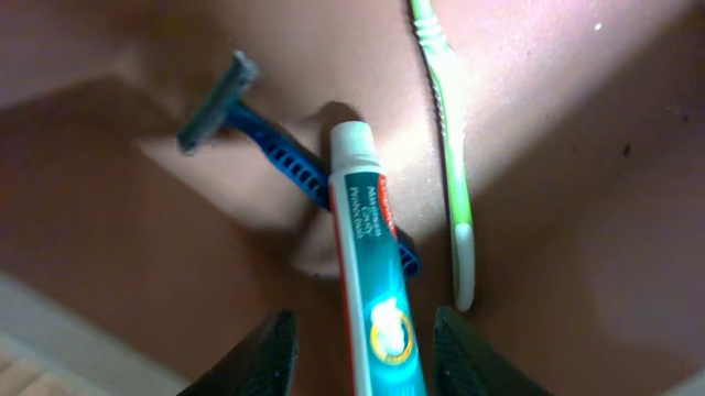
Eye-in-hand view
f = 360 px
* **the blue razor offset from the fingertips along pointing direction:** 6.3 centimetres.
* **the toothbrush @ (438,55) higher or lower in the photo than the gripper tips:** Higher.
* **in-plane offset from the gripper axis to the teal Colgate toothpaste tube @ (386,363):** 1.0 centimetres right; 1.9 centimetres down.
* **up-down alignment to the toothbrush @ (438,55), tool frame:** 6.2 centimetres up.
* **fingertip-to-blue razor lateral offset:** 4.9 centimetres left.
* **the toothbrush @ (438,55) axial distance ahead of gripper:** 7.3 centimetres.
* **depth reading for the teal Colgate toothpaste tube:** 10.6 centimetres.
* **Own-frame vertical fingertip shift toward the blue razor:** Up.
